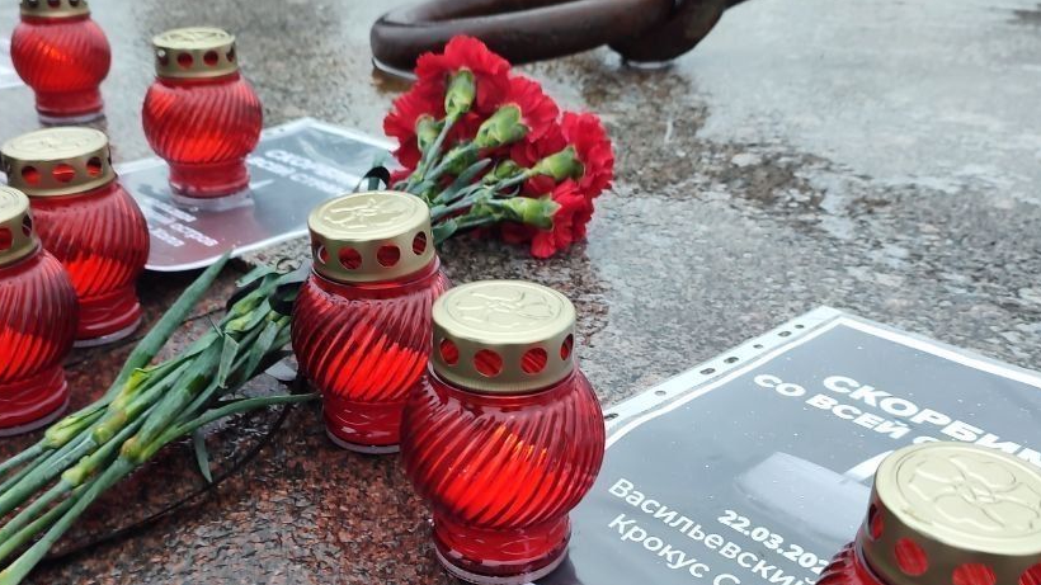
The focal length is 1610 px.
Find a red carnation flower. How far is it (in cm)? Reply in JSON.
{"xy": [438, 97], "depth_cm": 92.1}
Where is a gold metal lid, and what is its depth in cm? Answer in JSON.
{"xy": [969, 529], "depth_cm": 49.3}
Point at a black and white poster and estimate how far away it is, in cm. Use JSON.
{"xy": [805, 480], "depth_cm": 70.1}
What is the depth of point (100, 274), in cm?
81.8
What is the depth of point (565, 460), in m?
0.617
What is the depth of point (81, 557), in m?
0.673
